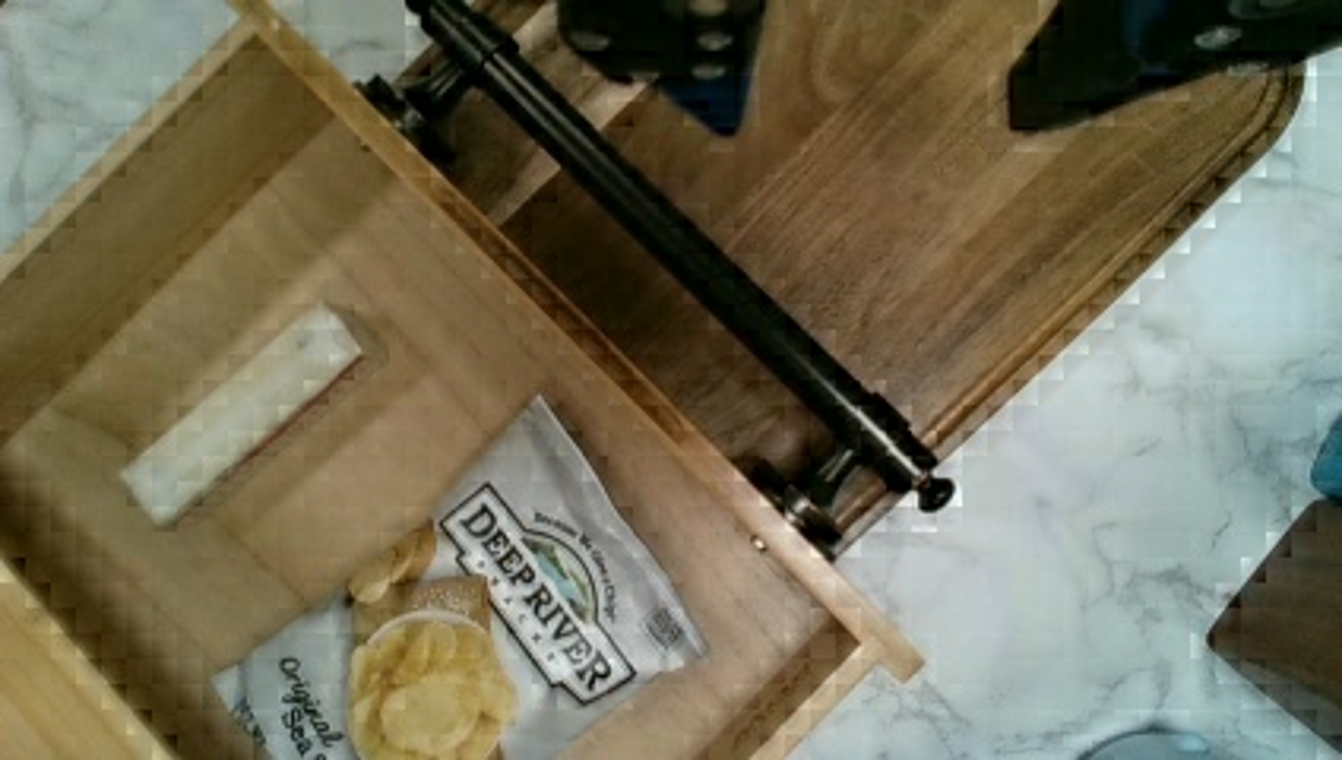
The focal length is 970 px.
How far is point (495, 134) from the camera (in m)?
0.467
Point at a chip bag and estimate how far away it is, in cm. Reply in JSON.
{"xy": [476, 631], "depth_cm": 40.1}
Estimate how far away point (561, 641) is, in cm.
40.0
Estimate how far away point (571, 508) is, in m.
0.418
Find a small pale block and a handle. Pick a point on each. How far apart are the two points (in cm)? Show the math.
Small pale block: pixel (238, 416), depth ≈ 41.8 cm
Handle: pixel (682, 251), depth ≈ 38.8 cm
Offset in the image plane ≈ 20.1 cm
Depth offset = 41.8 - 38.8 = 3.0 cm
Distance = sqrt(offset in the image plane^2 + depth offset^2) = sqrt(20.1^2 + 3.0^2) = 20.3 cm
